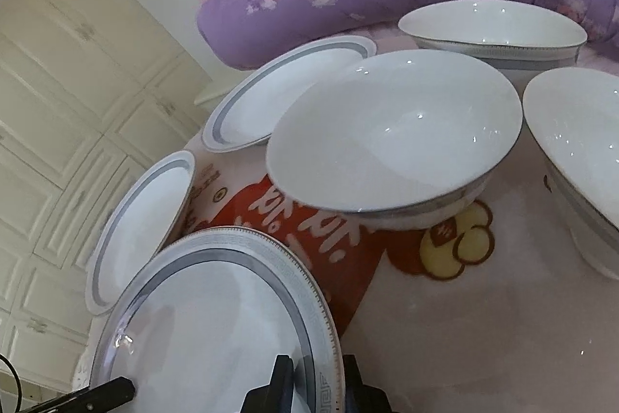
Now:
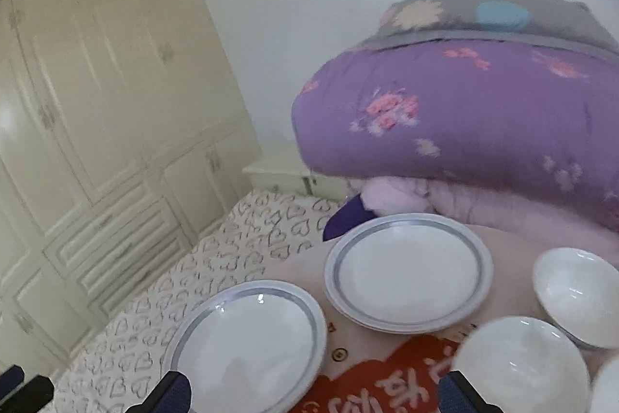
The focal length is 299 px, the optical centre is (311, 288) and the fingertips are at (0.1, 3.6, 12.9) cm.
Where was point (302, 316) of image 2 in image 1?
[188, 175]
